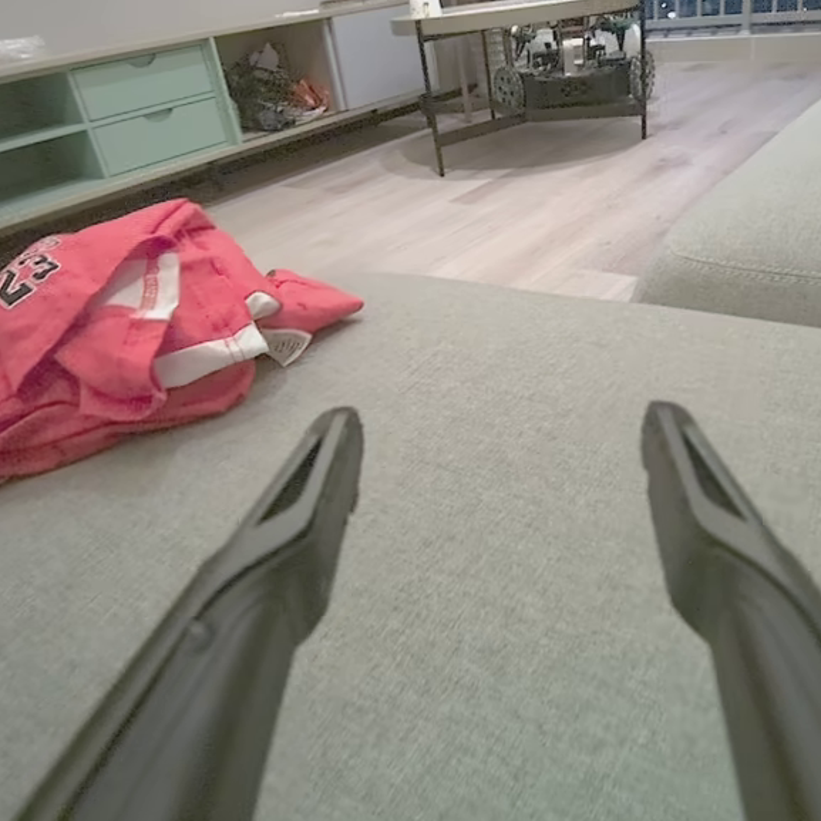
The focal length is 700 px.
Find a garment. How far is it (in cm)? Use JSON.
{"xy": [63, 380], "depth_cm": 34.7}
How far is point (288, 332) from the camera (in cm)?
41.5
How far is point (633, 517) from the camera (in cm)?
25.8
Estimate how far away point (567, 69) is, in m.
2.937
